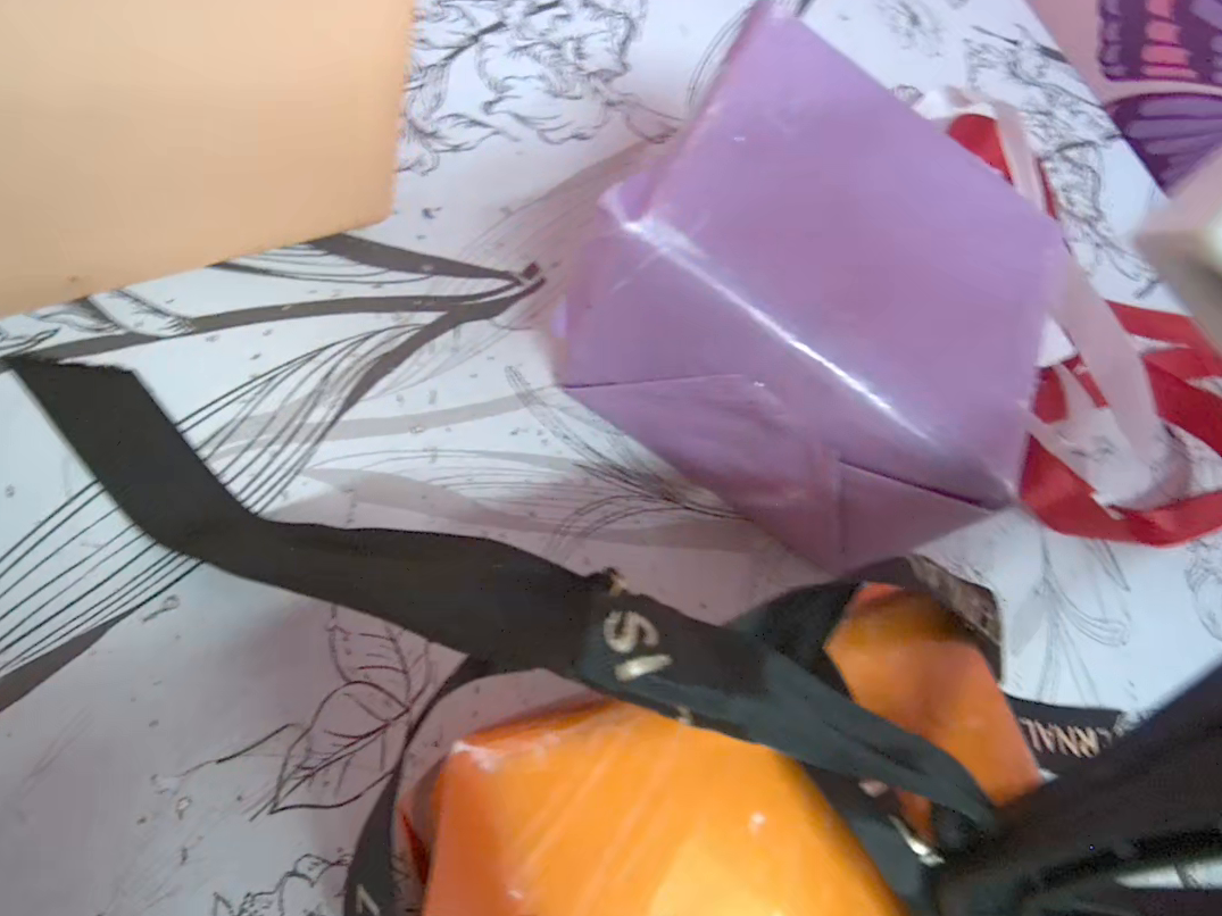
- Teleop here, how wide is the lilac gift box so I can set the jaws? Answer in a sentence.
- I'd estimate 13.6 centimeters.
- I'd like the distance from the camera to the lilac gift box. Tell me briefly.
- Estimated at 22.1 centimeters.
